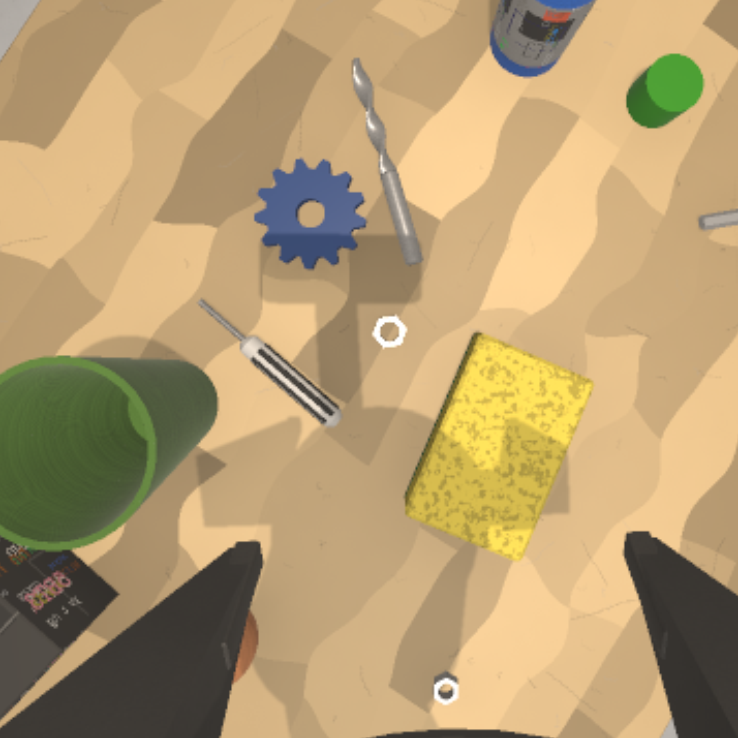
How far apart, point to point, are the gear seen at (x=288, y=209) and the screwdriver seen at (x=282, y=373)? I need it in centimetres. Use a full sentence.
distance from the gear seen at (x=288, y=209) to the screwdriver seen at (x=282, y=373) is roughly 8.7cm
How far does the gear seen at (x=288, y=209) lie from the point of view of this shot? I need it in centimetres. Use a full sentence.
As far as I can tell, the gear seen at (x=288, y=209) is 33.8cm from the camera.
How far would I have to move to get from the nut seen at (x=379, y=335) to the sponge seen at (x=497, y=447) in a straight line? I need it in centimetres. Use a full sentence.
As the crow flies, the nut seen at (x=379, y=335) to the sponge seen at (x=497, y=447) is 8.5cm.
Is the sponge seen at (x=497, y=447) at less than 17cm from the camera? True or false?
false
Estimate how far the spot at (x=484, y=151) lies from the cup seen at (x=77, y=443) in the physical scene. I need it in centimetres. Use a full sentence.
The distance from the cup seen at (x=77, y=443) to the spot at (x=484, y=151) is 25.0cm.
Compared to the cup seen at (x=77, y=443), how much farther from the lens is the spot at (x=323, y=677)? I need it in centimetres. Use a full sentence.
Compared with the cup seen at (x=77, y=443), the spot at (x=323, y=677) is farther from the lens by 5.9cm.
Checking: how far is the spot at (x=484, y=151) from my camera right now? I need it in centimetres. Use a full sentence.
The distance between the camera and the spot at (x=484, y=151) comes out to 33.8cm.
